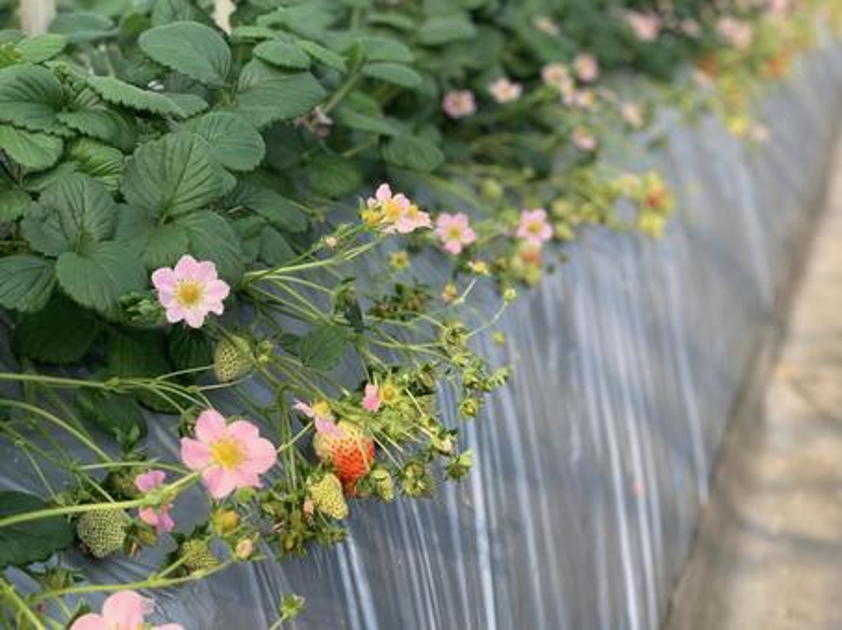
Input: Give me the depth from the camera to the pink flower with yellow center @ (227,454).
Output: 865 mm
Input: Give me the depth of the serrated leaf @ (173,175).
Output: 975 mm
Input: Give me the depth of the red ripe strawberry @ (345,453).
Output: 945 mm
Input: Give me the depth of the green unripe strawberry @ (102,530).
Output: 889 mm
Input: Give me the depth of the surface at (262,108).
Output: 1070 mm
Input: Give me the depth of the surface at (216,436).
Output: 874 mm
